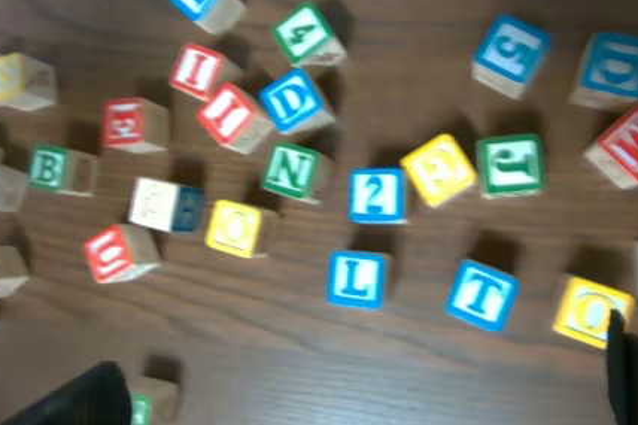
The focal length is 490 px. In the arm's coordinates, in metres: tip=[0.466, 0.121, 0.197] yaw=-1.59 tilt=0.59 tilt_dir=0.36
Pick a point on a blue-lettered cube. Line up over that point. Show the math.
Blue-lettered cube: pixel (483, 294)
Going straight down, the gripper lands at: (437, 312)
Gap right in the picture ≈ 0.027 m
Gap up in the picture ≈ 0.013 m
Picture right, in the arm's axes = (cos(yaw), sin(yaw)) = (cos(-1.59), sin(-1.59)) = (-0.019, -1.000)
Picture up, in the arm's axes = (-sin(yaw), cos(yaw)) = (1.000, -0.019)
Move = gap right × picture right + gap up × picture up = 0.027 × (-0.019, -1.000) + 0.013 × (1.000, -0.019) = (0.012, -0.027) m
Goal = tip + move = (0.466, 0.121) + (0.012, -0.027) = (0.478, 0.094) m
Length of the move = √(0.012² + (-0.027)²) = 0.030 m
Lined up to begin with (within 0.02 m)? 0.030 ≥ 0.02, so no
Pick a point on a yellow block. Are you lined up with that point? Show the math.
Yellow block: pixel (437, 166)
Going straight down, the gripper lands at: (437, 312)
Gap right in the picture ≈ 0.003 m
Gap up in the picture ≈ 0.081 m
Picture right, in the arm's axes = (cos(yaw), sin(yaw)) = (cos(-1.59), sin(-1.59)) = (-0.019, -1.000)
Picture up, in the arm's axes = (-sin(yaw), cos(yaw)) = (1.000, -0.019)
Move = gap right × picture right + gap up × picture up = 0.003 × (-0.019, -1.000) + 0.081 × (1.000, -0.019) = (0.081, -0.005) m
Goal = tip + move = (0.466, 0.121) + (0.081, -0.005) = (0.547, 0.116) m
Length of the move = √(0.081² + (-0.005)²) = 0.081 m
Lined up (within 0.02 m)? 0.081 ≥ 0.02, so no
